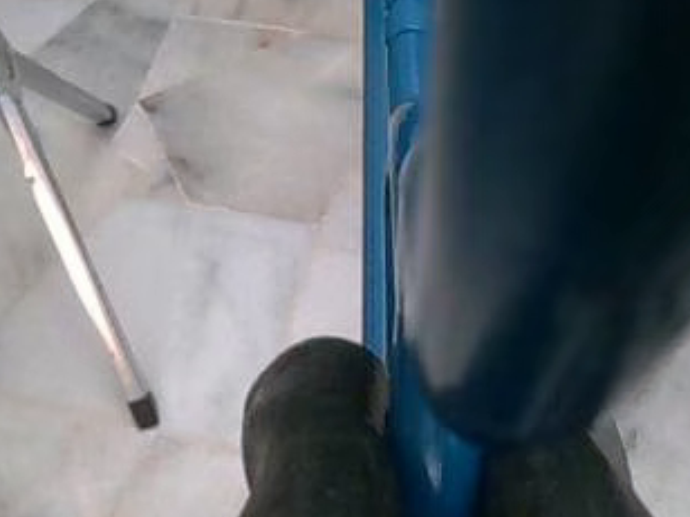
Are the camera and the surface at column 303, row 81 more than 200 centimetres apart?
No
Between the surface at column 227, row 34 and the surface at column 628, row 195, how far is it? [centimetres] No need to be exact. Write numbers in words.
One hundred twenty-four centimetres
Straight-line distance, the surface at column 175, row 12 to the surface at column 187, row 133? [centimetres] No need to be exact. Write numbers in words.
Twenty-four centimetres
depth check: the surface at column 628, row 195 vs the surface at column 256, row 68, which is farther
The surface at column 256, row 68
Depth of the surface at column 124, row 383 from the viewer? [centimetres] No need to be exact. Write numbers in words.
Eighty-nine centimetres
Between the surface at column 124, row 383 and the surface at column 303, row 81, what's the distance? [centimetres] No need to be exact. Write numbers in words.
Forty-eight centimetres
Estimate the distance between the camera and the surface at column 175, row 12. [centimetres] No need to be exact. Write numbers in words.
One hundred thirty-one centimetres
